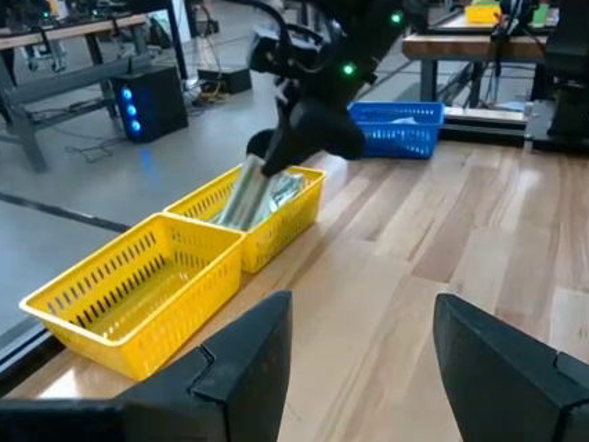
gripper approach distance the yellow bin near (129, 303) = 27.7 cm
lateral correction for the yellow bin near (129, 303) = 19.7 cm to the left
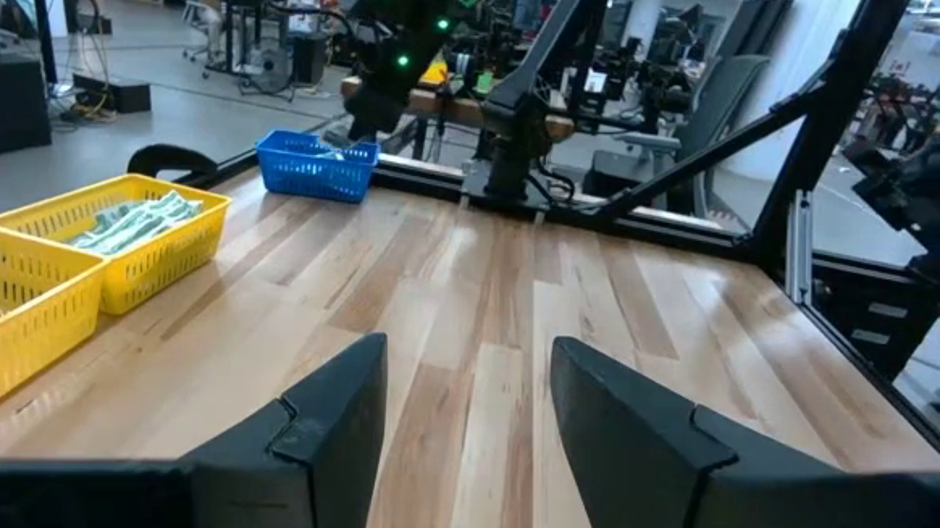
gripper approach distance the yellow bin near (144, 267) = 28.2 cm
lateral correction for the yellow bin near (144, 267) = 22.8 cm to the left
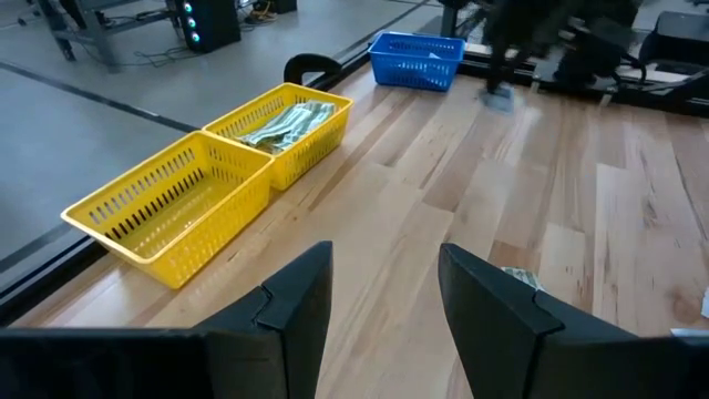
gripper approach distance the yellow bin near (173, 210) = 25.6 cm
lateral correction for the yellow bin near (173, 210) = 20.5 cm to the left
